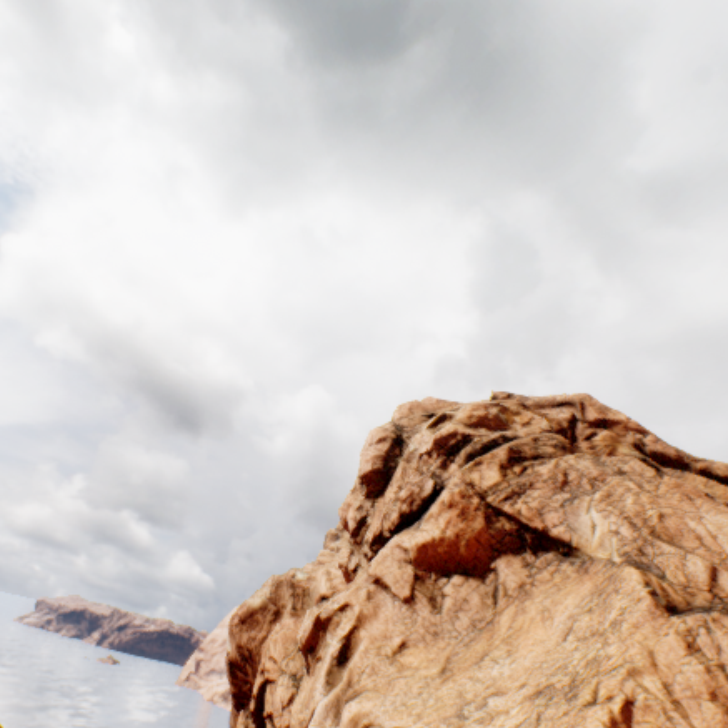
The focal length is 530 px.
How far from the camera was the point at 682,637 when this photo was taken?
1767cm

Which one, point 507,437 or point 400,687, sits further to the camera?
point 507,437

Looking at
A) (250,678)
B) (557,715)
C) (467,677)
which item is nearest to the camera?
(557,715)

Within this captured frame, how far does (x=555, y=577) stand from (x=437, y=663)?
19.3 ft

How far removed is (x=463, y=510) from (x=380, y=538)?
15.7 ft

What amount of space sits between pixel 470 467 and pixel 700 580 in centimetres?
900

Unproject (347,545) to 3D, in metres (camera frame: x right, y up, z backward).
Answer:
(-1.02, -10.01, -28.47)

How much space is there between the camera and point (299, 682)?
74.3 feet

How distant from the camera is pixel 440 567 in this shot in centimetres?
2272

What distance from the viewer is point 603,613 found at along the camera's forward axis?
18.6m

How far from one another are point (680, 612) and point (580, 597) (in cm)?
290

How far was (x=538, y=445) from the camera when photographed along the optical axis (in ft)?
90.1

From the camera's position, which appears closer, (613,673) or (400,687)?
(613,673)

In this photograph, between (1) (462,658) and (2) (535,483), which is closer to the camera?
(1) (462,658)

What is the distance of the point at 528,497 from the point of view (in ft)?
78.7

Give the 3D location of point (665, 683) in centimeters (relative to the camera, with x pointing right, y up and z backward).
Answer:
(854, -932, -1615)

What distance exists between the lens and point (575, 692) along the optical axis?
1609 centimetres

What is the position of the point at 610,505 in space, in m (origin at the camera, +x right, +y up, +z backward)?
(10.03, -6.05, -23.34)

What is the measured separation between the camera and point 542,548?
898 inches

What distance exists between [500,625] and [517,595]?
1495 millimetres

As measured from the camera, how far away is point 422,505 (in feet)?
83.0

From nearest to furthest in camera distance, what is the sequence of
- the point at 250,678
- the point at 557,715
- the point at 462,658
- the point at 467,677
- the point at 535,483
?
the point at 557,715
the point at 467,677
the point at 462,658
the point at 535,483
the point at 250,678

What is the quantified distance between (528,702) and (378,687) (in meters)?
4.95
